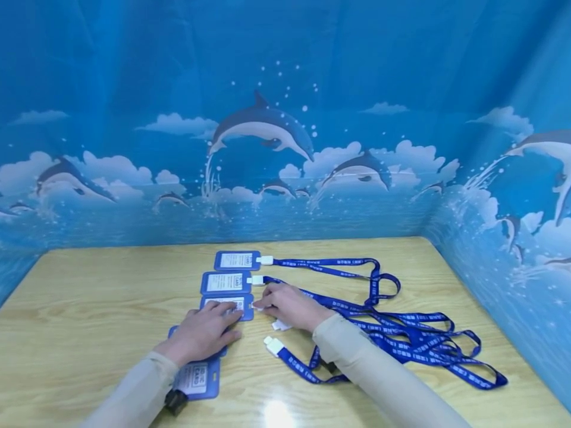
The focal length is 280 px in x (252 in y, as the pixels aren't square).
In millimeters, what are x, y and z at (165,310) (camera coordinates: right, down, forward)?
(-245, 220, 566)

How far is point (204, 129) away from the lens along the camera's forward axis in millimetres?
482

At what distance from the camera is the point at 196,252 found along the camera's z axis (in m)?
0.701

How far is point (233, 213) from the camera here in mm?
654

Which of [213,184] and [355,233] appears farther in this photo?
[355,233]

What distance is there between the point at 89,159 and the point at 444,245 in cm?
82.9

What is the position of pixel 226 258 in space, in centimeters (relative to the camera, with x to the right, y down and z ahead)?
(-14.6, 12.3, 69.2)

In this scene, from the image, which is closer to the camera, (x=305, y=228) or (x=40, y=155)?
(x=40, y=155)

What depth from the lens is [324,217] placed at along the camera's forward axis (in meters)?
0.700

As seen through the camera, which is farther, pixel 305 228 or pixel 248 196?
pixel 305 228

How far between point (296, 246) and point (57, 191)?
549 millimetres

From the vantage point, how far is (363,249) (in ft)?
2.453

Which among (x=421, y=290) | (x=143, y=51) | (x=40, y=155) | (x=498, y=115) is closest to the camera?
(x=143, y=51)

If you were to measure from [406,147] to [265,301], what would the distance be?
43.5 cm

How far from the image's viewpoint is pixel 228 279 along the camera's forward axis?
63.9 centimetres

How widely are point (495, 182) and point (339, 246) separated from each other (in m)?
0.368

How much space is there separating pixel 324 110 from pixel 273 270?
0.404 meters

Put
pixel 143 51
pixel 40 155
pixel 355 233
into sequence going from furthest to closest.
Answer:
pixel 355 233 → pixel 40 155 → pixel 143 51

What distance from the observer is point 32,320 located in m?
0.524

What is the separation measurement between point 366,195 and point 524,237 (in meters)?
0.289

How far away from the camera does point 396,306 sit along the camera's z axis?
23.95 inches

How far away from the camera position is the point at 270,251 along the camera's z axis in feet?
2.360

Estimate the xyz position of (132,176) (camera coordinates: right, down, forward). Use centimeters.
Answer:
(-29.6, -8.0, 53.5)
